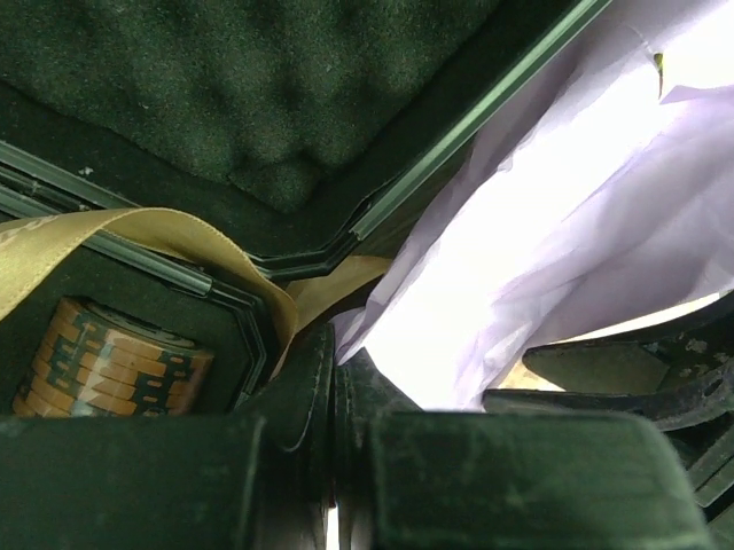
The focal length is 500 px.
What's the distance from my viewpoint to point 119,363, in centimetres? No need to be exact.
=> In camera coordinates, point 119,363 has a depth of 10cm.
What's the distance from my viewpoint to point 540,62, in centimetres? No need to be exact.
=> In camera coordinates, point 540,62 has a depth of 10cm.
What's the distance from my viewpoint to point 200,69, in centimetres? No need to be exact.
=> In camera coordinates, point 200,69 has a depth of 11cm.
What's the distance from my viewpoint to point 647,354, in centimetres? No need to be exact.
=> In camera coordinates, point 647,354 has a depth of 21cm.
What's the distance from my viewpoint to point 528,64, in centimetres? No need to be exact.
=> In camera coordinates, point 528,64 has a depth of 10cm.
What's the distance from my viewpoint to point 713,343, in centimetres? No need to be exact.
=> In camera coordinates, point 713,343 has a depth of 21cm.
